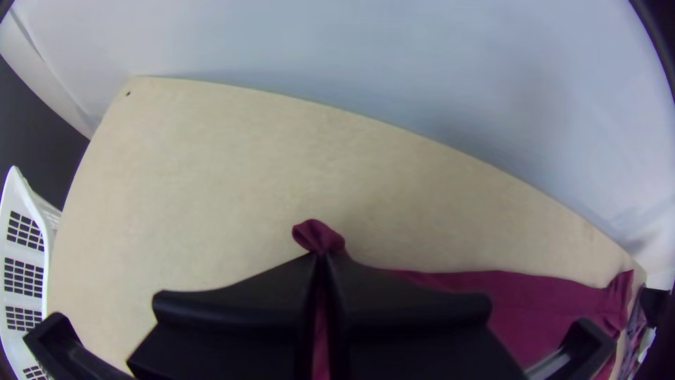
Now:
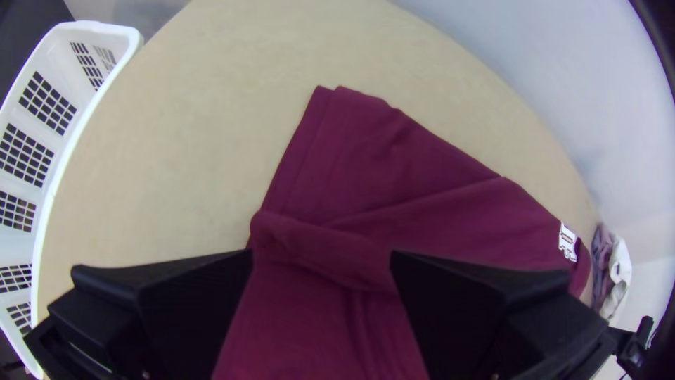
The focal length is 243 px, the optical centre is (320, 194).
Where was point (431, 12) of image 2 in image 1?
[398, 92]
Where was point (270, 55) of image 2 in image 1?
[128, 308]
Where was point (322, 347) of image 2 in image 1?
out of view
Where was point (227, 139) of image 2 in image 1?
out of view
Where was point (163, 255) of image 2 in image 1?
out of view
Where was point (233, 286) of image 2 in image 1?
on the gripper
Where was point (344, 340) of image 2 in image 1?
out of view
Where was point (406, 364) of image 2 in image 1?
out of view
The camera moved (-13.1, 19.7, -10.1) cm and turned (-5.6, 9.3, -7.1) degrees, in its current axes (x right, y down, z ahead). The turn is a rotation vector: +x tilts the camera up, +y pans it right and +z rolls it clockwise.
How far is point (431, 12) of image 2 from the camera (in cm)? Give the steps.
Same point in image 1: (398, 92)
Lens distortion: too large to triangulate
Depth by eye: about 27.2 cm
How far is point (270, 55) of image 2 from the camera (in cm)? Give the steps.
Same point in image 1: (128, 308)
Lens distortion: too large to triangulate
Depth by eye: about 21.2 cm
